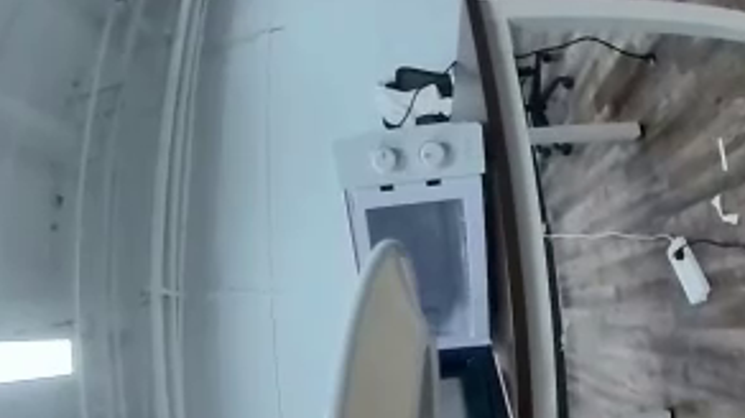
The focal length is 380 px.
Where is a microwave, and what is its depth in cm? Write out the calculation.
Position in the image: (412, 184)
Endpoints: (350, 239), (483, 234)
Size in the image = √((483 - 350)² + (239 - 234)²) = 133 px
Actual size ≈ 23.6 cm
Depth = focal length · actual size / size in the image = 380 · 23.6 / 133 = 67.4 cm
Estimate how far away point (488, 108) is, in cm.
60.7
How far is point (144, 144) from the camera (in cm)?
279.1
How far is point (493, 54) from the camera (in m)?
0.63
